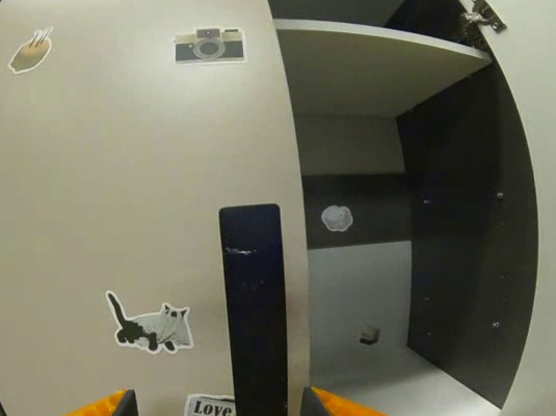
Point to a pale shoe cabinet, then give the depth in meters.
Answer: (x=342, y=68), 0.35 m
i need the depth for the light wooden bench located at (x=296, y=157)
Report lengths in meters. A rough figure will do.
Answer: I can't see the light wooden bench here.
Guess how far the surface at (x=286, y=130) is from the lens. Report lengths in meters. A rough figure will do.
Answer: About 0.20 m.
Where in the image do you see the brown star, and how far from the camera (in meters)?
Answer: This image doesn't seem to have a brown star in it.
